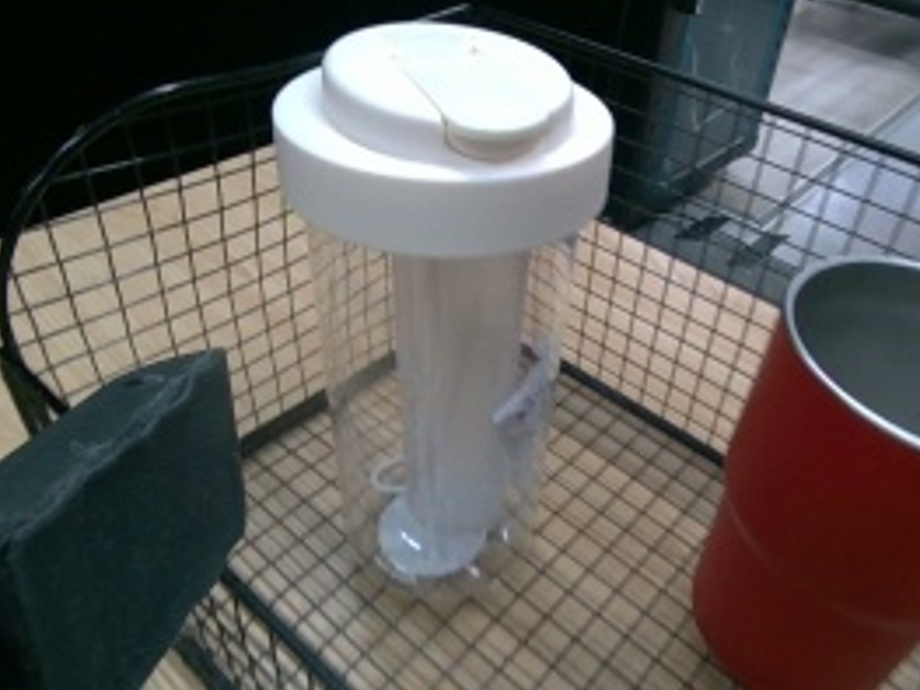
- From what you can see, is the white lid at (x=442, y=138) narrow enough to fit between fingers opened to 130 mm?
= yes
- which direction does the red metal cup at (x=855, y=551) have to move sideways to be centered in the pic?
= left
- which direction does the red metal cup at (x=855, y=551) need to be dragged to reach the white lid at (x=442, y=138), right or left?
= left
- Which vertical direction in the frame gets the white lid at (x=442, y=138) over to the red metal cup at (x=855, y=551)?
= down
